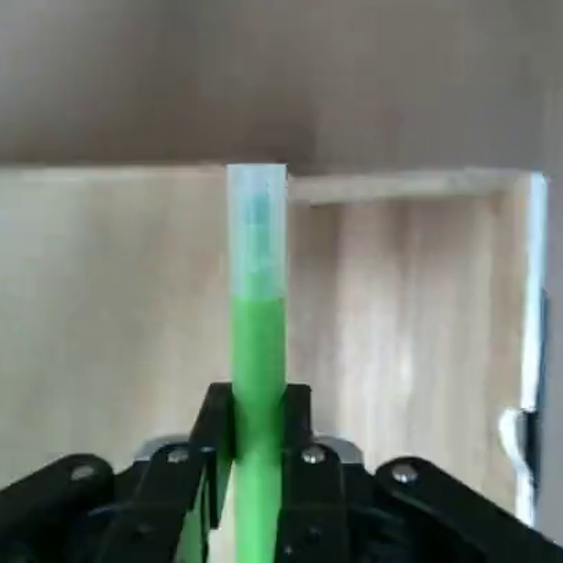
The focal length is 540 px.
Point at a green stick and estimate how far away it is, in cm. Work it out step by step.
Pixel: (255, 183)
Endpoints: (233, 363), (284, 363)
Apparent size = 284 − 233 = 51 px
Actual size ≈ 1.3 cm
Distance from the camera = focal length × actual size / apparent size = 540 × 1.3 / 51 = 13.8 cm
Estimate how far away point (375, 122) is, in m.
0.45
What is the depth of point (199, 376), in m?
0.25
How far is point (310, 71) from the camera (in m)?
0.43
